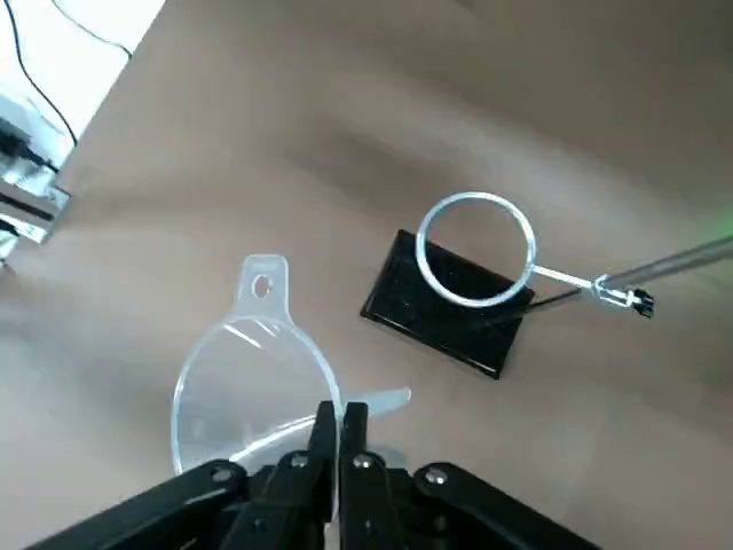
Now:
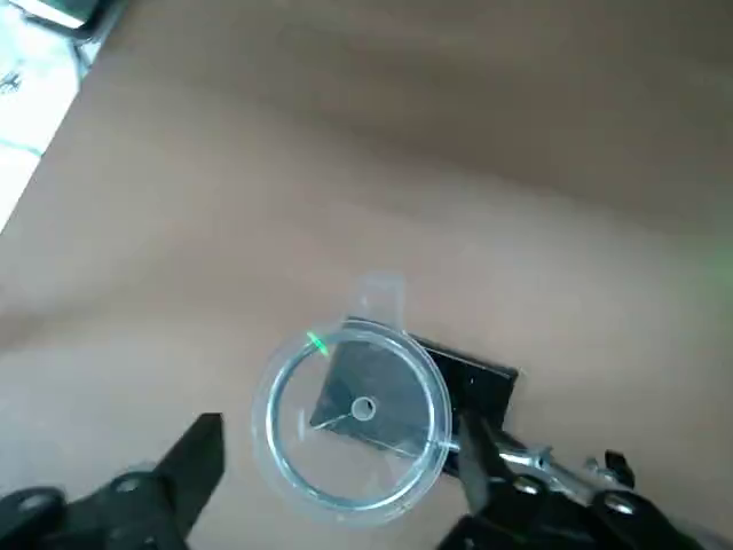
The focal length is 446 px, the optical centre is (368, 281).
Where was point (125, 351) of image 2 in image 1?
[202, 237]
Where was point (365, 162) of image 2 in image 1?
[426, 101]
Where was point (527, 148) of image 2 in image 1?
[565, 108]
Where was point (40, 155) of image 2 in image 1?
[129, 55]
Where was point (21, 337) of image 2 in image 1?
[108, 215]
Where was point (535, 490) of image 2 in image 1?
on the gripper
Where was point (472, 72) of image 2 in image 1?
[527, 35]
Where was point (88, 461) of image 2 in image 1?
[166, 325]
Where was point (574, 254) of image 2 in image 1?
[592, 203]
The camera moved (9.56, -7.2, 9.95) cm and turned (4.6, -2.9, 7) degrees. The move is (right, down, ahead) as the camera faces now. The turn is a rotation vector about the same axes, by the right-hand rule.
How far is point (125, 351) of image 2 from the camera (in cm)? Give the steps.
In image 1: (202, 237)
Lens distortion: small
Corrected for the turn = (202, 237) rotated by (-4.6, 2.9, -7) degrees = (226, 292)
Parallax in x = 226 − 125 = 101 px
Pixels from centre = 226 − 368 = -142 px
Depth = (focal length × move right − pixels from centre × move ahead) ÷ parallax = (446 × 9.56 − (-142) × 9.95) ÷ 101 = (4263.76 − (-1412.9)) ÷ 101 = 5676.66 ÷ 101 = 56.2 cm
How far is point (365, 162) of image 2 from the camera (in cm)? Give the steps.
In image 1: (426, 101)
Lens distortion: small
Corrected for the turn = (426, 101) rotated by (-4.6, 2.9, -7) degrees = (427, 133)
Parallax in x = 427 − 365 = 62 px
Pixels from centre = 427 − 368 = 59 px
Depth = (focal length × move right − pixels from centre × move ahead) ÷ parallax = (446 × 9.56 − 59 × 9.95) ÷ 62 = (4263.76 − 587.05) ÷ 62 = 3676.71 ÷ 62 = 59.3 cm
